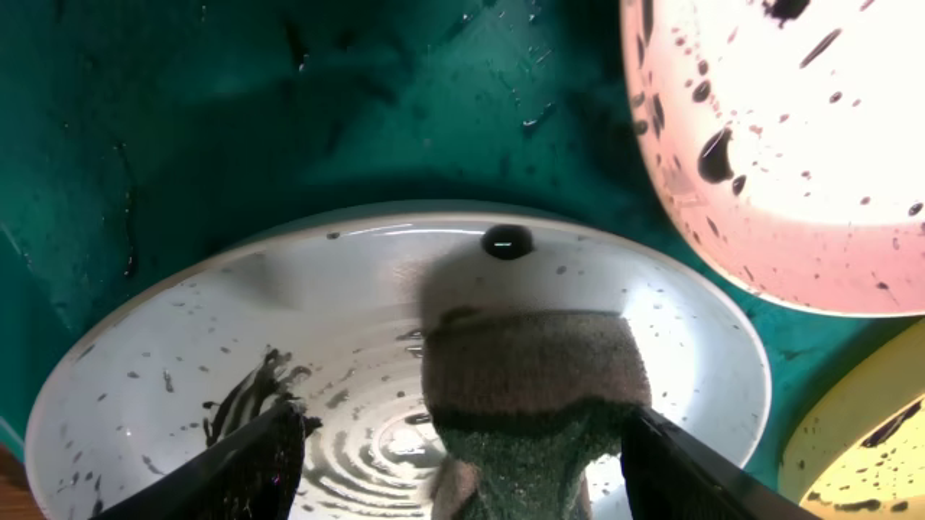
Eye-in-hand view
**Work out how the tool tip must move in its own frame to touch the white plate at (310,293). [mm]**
Left: 32 mm / up: 22 mm / forward: 16 mm.

